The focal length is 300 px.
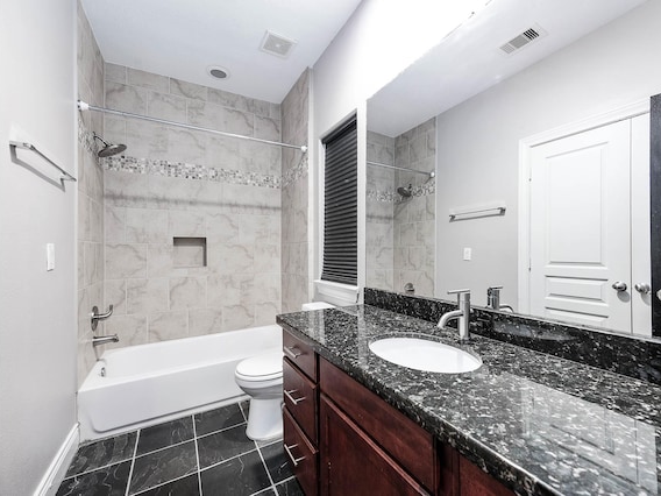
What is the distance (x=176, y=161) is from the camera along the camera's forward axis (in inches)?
109

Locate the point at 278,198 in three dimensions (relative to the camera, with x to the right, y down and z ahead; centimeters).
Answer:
(-53, -52, 319)

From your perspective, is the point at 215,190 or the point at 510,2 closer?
the point at 510,2

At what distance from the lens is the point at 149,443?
1.85 meters

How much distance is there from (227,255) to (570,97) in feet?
9.09

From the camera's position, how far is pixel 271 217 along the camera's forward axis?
315cm

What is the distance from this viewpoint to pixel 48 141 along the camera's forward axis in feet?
4.92

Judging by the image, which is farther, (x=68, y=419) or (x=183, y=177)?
(x=183, y=177)

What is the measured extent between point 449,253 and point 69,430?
2.25 metres

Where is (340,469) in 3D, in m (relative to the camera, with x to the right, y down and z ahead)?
(0.04, 0.73, 0.98)

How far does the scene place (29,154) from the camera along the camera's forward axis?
1.25 meters

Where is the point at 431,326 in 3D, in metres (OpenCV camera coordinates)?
(0.44, 0.34, 1.26)

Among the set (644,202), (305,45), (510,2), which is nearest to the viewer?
(644,202)

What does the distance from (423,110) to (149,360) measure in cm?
272

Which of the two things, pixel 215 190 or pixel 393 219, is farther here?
pixel 215 190

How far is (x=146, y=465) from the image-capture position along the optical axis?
1.65 meters

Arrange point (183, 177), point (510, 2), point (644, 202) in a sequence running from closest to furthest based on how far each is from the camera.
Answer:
1. point (644, 202)
2. point (510, 2)
3. point (183, 177)

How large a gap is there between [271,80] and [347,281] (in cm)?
200

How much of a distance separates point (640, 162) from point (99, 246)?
9.99 ft

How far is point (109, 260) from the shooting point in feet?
8.34

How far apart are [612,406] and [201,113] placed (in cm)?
329

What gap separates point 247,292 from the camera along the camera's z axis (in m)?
3.05

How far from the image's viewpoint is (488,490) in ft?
1.65
